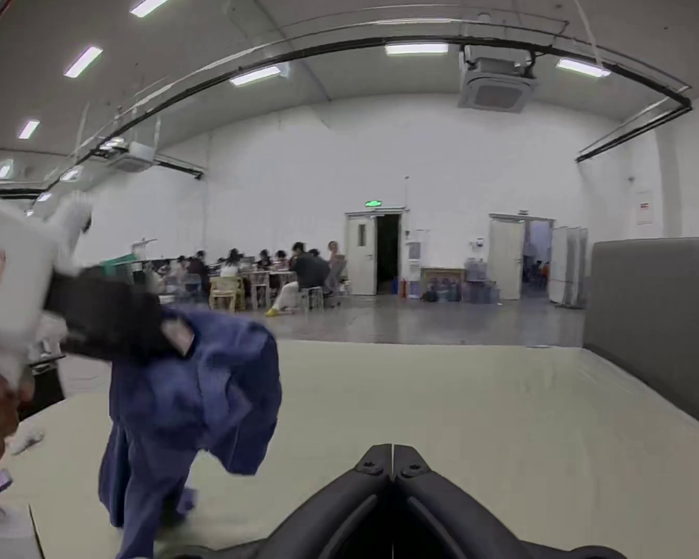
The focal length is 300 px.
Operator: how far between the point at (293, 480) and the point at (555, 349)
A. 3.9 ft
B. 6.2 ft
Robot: A. 3.9 ft
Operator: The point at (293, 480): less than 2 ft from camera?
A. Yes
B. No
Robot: A. Yes
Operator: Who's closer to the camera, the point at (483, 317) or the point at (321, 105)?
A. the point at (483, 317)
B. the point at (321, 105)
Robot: A. the point at (483, 317)
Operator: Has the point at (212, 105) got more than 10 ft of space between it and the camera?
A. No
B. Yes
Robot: B. Yes
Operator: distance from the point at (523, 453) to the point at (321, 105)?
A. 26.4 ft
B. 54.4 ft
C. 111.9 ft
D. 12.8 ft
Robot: A. 26.4 ft
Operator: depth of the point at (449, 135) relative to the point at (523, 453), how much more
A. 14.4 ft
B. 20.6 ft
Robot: B. 20.6 ft
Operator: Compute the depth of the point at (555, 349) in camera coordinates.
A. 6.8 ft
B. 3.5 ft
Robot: B. 3.5 ft
